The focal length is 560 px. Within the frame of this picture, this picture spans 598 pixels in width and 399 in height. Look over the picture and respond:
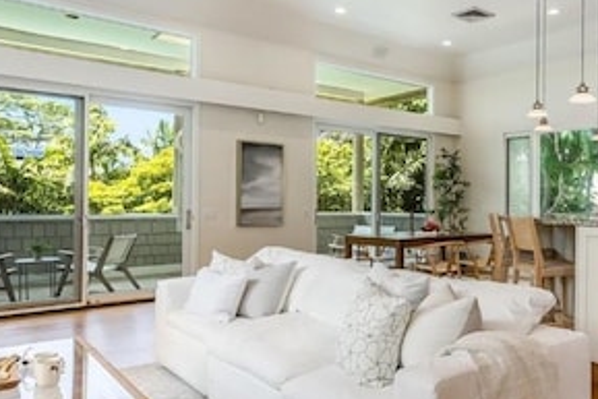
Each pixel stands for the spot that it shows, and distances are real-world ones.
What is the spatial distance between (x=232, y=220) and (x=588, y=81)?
5.35m

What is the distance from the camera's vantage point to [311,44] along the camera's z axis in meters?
8.29

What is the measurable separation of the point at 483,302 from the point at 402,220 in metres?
6.82

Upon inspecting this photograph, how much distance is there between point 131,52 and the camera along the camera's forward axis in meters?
7.42

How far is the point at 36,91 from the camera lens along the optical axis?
6.87 m

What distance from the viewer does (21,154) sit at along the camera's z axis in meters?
6.85

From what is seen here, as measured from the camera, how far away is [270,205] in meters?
8.04

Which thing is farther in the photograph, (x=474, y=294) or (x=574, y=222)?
(x=574, y=222)

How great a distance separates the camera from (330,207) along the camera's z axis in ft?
28.5

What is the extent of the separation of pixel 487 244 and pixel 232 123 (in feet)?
12.3

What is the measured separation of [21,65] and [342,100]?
13.6 ft

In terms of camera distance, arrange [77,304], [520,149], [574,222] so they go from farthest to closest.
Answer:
1. [520,149]
2. [77,304]
3. [574,222]

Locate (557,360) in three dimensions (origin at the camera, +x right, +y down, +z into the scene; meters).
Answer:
(1.14, 0.71, 2.24)

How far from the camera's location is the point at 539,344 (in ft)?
7.26

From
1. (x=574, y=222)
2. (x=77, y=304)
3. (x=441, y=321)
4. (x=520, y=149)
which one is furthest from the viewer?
(x=520, y=149)

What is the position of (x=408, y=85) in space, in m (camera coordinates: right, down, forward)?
(1.96, -1.97, 9.47)

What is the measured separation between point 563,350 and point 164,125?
20.2 ft

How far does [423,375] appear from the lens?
76.0 inches

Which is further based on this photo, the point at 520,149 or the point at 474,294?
the point at 520,149

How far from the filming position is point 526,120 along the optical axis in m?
8.36

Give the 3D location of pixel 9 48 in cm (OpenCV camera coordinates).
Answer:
(-279, -153, 657)

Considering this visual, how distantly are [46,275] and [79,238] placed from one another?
518mm

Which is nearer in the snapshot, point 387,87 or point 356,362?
point 356,362
